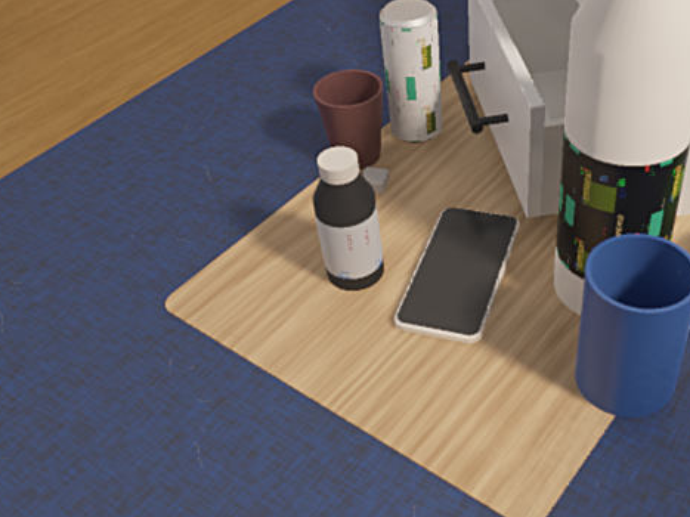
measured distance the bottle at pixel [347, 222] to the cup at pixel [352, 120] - 16 centimetres
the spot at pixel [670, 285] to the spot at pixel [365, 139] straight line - 34 centimetres
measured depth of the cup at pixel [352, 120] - 77 centimetres
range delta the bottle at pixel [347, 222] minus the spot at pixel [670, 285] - 9 centimetres
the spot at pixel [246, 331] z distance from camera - 68 centimetres
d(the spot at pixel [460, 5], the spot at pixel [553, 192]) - 43 centimetres
